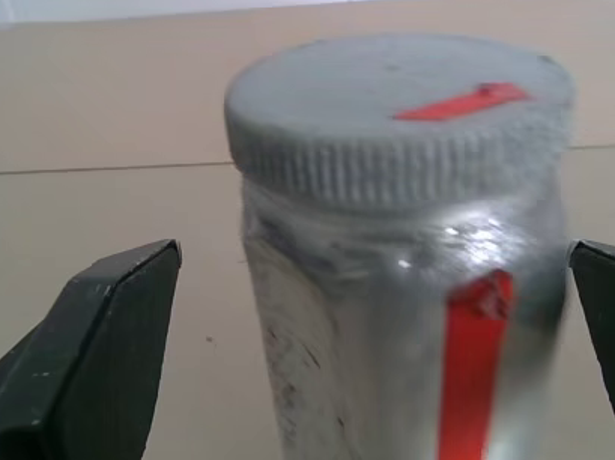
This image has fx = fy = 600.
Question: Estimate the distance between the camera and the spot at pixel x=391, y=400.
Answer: 79 mm

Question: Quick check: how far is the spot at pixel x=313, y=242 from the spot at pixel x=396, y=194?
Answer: 12 mm

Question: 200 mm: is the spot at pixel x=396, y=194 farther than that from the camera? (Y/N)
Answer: N

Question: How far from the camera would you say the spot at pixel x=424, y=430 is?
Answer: 81 mm

